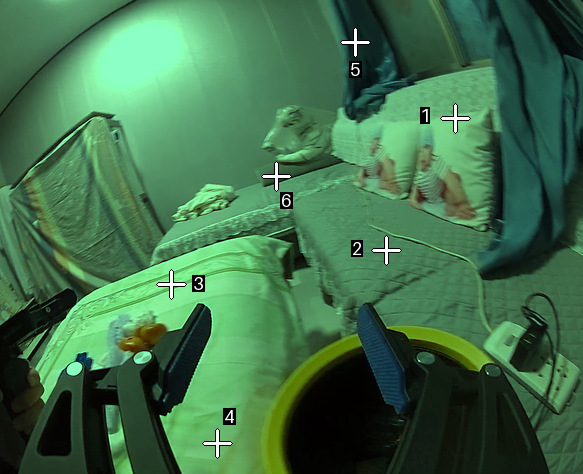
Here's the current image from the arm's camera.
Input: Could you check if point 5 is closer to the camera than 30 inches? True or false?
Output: False.
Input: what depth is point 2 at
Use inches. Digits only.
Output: 26.7
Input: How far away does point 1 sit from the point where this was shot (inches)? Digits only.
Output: 26.3
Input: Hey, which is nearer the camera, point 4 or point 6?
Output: point 4
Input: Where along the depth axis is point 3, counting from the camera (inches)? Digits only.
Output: 23.2
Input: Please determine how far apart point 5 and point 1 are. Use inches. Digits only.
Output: 46.4
